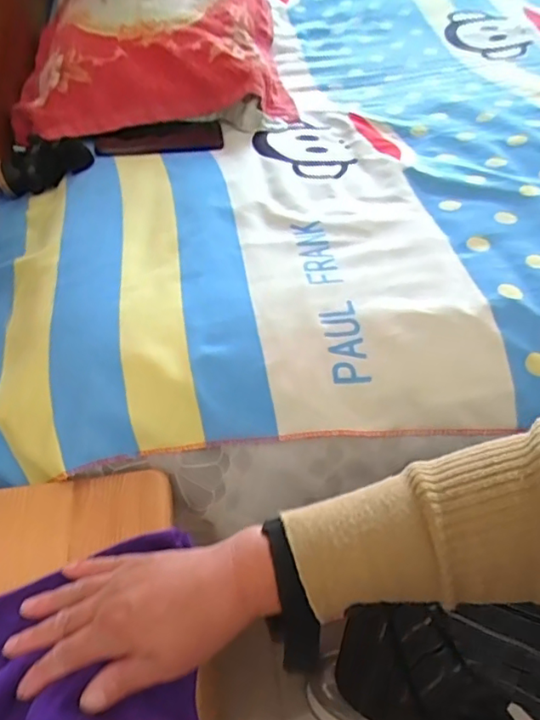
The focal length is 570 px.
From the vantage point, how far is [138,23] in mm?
823

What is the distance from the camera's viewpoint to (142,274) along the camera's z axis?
1.810 feet

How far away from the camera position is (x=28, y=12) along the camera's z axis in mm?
1146

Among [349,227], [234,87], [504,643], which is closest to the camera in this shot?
[504,643]

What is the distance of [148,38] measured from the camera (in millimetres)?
808

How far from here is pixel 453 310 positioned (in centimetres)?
52.3

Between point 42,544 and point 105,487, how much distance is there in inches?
2.59

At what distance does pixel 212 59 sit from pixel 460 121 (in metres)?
0.33

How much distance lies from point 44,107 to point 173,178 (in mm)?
216

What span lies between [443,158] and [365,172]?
0.325ft

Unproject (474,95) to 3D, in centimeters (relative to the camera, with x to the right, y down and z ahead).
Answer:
(27.6, -34.6, 87.5)

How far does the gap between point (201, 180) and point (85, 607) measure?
506mm

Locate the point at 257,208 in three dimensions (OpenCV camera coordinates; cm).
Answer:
(-1.7, -15.3, 64.9)

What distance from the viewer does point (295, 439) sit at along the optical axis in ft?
1.52

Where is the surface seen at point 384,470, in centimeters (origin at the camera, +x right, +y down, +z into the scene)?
(10.0, 10.3, 49.7)

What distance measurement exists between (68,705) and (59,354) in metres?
0.28

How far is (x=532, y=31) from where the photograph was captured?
102.7 centimetres

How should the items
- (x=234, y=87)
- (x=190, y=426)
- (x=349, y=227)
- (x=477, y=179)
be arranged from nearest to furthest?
1. (x=190, y=426)
2. (x=349, y=227)
3. (x=477, y=179)
4. (x=234, y=87)

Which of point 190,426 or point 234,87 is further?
point 234,87

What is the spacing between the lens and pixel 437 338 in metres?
0.51

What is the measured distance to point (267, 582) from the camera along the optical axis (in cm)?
31.2

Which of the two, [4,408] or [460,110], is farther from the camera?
[460,110]

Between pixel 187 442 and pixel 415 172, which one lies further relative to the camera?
pixel 415 172
